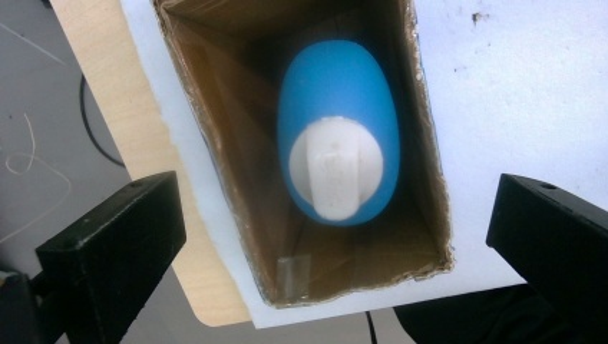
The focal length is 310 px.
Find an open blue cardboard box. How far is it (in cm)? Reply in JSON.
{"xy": [300, 280], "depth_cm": 17.1}
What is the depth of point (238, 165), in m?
0.16
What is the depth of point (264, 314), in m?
0.38
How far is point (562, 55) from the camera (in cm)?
25.2
